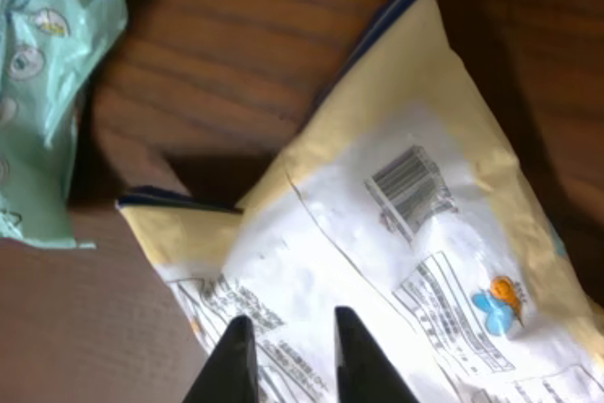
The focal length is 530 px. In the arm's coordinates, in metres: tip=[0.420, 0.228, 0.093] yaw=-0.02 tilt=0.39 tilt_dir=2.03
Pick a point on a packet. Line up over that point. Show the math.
Packet: pixel (392, 228)
Going straight down, the gripper lands at: (320, 258)
Gap right in the image ~ 0.021 m
Gap up in the image ~ 0.010 m
Image right, in the arm's axes = (cos(yaw), sin(yaw)) = (cos(-0.02), sin(-0.02)) = (1.000, -0.020)
Image up, in the arm's axes = (-sin(yaw), cos(yaw)) = (0.020, 1.000)
Move = gap right * image right + gap up * image up = 0.021 * (1.000, -0.020) + 0.010 * (0.020, 1.000) = (0.021, 0.010) m
Target = tip + move = (0.420, 0.228) + (0.021, 0.010) = (0.441, 0.238) m
Distance to move = sqrt(0.021**2 + 0.010**2) = 0.023 m
Lined up already (within 0.02 m)? 0.023 >= 0.02, so no
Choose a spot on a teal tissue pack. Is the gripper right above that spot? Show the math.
Teal tissue pack: pixel (39, 12)
Going straight down, the gripper lands at: (320, 258)
Gap right in the image ~ -0.086 m
Gap up in the image ~ 0.075 m
Image right, in the arm's axes = (cos(yaw), sin(yaw)) = (cos(-0.02), sin(-0.02)) = (1.000, -0.020)
Image up, in the arm's axes = (-sin(yaw), cos(yaw)) = (0.020, 1.000)
Move = gap right * image right + gap up * image up = -0.086 * (1.000, -0.020) + 0.075 * (0.020, 1.000) = (-0.084, 0.077) m
Target = tip + move = (0.420, 0.228) + (-0.084, 0.077) = (0.336, 0.305) m
Distance to move = sqrt((-0.084)**2 + 0.077**2) = 0.114 m
Lined up (within 0.02 m)? 0.114 >= 0.02, so no
